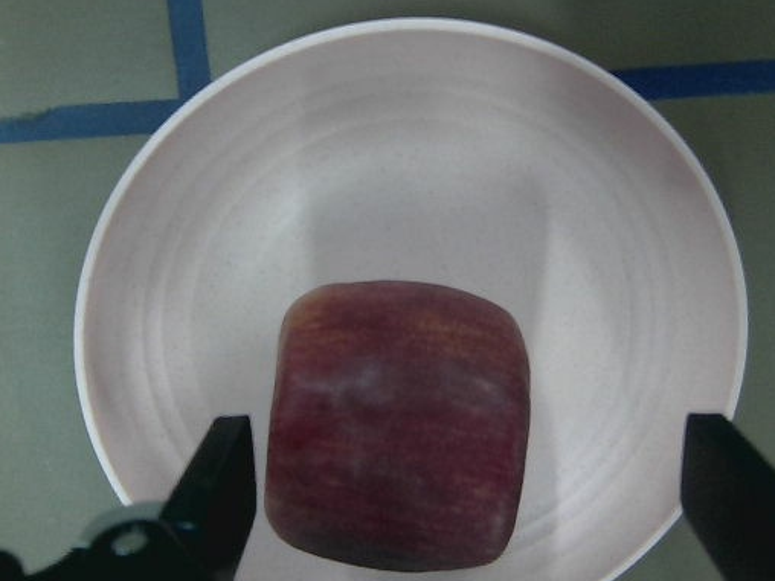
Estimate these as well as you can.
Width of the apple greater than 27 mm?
Yes
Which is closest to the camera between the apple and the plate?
The apple is closer to the camera.
